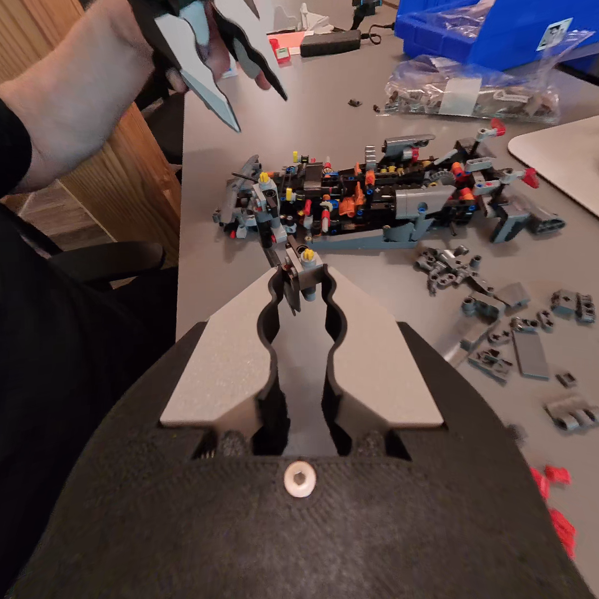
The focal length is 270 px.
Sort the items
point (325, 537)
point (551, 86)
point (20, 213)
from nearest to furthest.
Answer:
point (325, 537) < point (551, 86) < point (20, 213)

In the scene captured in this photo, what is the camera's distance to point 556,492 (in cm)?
14.2

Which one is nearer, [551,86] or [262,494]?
[262,494]

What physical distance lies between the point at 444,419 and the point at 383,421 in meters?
0.01

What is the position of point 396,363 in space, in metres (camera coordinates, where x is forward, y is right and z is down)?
(0.078, 0.028, 0.018)

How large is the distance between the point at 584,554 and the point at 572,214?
10.11 inches

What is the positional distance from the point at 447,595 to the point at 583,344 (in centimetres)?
22.3

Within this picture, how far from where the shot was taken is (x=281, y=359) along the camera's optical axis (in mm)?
205

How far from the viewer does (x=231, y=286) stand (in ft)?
0.82

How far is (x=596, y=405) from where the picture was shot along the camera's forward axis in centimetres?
16.0

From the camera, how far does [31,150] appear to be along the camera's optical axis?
32.0 centimetres

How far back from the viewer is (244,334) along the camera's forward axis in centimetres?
8.8

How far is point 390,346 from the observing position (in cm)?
8.3

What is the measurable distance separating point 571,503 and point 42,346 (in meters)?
0.36

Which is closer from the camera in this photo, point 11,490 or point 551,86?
point 11,490

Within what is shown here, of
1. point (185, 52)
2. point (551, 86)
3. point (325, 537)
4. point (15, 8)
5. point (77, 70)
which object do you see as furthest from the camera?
point (15, 8)

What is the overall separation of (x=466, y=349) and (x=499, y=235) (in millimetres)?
113

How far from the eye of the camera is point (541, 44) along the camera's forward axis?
0.40 meters

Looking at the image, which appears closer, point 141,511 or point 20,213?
point 141,511

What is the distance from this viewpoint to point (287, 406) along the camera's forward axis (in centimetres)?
18.6

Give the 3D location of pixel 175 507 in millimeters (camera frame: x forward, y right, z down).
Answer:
(47, -21, 35)

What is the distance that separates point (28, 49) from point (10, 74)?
0.05m

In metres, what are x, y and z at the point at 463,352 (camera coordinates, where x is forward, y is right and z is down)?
(0.186, 0.114, 0.037)
